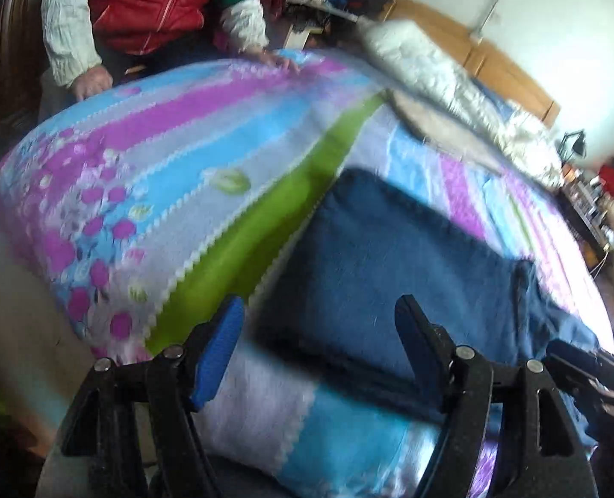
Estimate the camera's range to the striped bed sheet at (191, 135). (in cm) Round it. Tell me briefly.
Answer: Estimated at 26 cm.
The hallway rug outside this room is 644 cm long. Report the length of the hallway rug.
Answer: The hallway rug is 644 cm long.
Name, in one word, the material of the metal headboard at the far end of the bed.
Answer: Wood
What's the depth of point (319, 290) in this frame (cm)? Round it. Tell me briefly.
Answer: It's about 17 cm away.
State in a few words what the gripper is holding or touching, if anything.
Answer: Nothing, it appears empty
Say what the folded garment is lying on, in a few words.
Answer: On the bed
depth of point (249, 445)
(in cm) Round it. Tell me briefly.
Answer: I'd say 12 cm.
